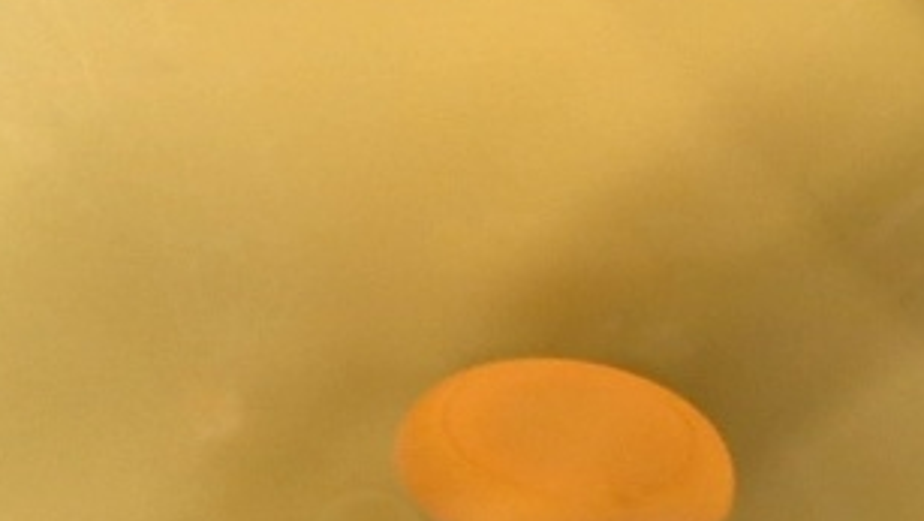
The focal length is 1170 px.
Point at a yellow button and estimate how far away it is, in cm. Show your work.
Location: (567, 471)
Edge pixels: (401, 471), (732, 471)
Size in the image = 732 - 401 = 331 px
Real size ≈ 3.8 cm
Distance = focal length × real size / size in the image = 1170 × 3.8 / 331 = 13.4 cm
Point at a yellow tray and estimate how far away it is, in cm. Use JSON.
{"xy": [197, 7], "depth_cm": 14.5}
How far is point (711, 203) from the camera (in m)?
0.161
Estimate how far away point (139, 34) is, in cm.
14.6
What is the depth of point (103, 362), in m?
0.161
